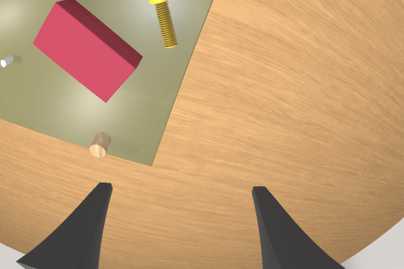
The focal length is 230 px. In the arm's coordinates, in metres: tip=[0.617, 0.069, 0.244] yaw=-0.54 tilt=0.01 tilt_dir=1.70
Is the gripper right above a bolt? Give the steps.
Bolt: pixel (164, 16)
Going straight down, the gripper lands at: (186, 48)
Offset right in the picture ~ -0.031 m
Offset up in the picture ~ 0.052 m
Picture right, in the arm's axes = (cos(yaw), sin(yaw)) = (cos(-0.54), sin(-0.54)) = (0.858, -0.514)
Picture up, in the arm's axes = (-sin(yaw), cos(yaw)) = (0.514, 0.858)
Move = offset right * picture right + offset up * picture up = -0.031 * (0.858, -0.514) + 0.052 * (0.514, 0.858) = (0.000, 0.061) m
Target = tip + move = (0.617, 0.069) + (0.000, 0.061) = (0.617, 0.130) m
Length of the move = sqrt(0.000**2 + 0.061**2) = 0.061 m
Lined up (within 0.02 m)? 0.061 >= 0.02, so no
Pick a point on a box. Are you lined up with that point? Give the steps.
Box: pixel (87, 48)
Going straight down, the gripper lands at: (186, 48)
Offset right in the picture ~ -0.135 m
Offset up in the picture ~ 0.018 m
Picture right, in the arm's axes = (cos(yaw), sin(yaw)) = (cos(-0.54), sin(-0.54)) = (0.858, -0.514)
Picture up, in the arm's axes = (-sin(yaw), cos(yaw)) = (0.514, 0.858)
Move = offset right * picture right + offset up * picture up = -0.135 * (0.858, -0.514) + 0.018 * (0.514, 0.858) = (-0.107, 0.085) m
Target = tip + move = (0.617, 0.069) + (-0.107, 0.085) = (0.510, 0.154) m
Length of the move = sqrt((-0.107)**2 + 0.085**2) = 0.137 m
Lined up (within 0.02 m)? 0.137 >= 0.02, so no
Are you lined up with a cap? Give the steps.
Cap: pixel (7, 61)
Going straight down, the gripper lands at: (186, 48)
Offset right in the picture ~ -0.328 m
Offset up in the picture ~ 0.001 m
Picture right, in the arm's axes = (cos(yaw), sin(yaw)) = (cos(-0.54), sin(-0.54)) = (0.858, -0.514)
Picture up, in the arm's axes = (-sin(yaw), cos(yaw)) = (0.514, 0.858)
Move = offset right * picture right + offset up * picture up = -0.328 * (0.858, -0.514) + 0.001 * (0.514, 0.858) = (-0.281, 0.169) m
Target = tip + move = (0.617, 0.069) + (-0.281, 0.169) = (0.336, 0.238) m
Length of the move = sqrt((-0.281)**2 + 0.169**2) = 0.328 m
Lined up (within 0.02 m)? 0.328 >= 0.02, so no
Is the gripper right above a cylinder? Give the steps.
Cylinder: pixel (100, 144)
Going straight down, the gripper lands at: (186, 48)
Offset right in the picture ~ -0.155 m
Offset up in the picture ~ -0.170 m
Picture right, in the arm's axes = (cos(yaw), sin(yaw)) = (cos(-0.54), sin(-0.54)) = (0.858, -0.514)
Picture up, in the arm's axes = (-sin(yaw), cos(yaw)) = (0.514, 0.858)
Move = offset right * picture right + offset up * picture up = -0.155 * (0.858, -0.514) + (-0.170) * (0.514, 0.858) = (-0.220, -0.066) m
Target = tip + move = (0.617, 0.069) + (-0.220, -0.066) = (0.397, 0.003) m
Length of the move = sqrt((-0.220)**2 + (-0.066)**2) = 0.230 m
Lined up (within 0.02 m)? 0.230 >= 0.02, so no
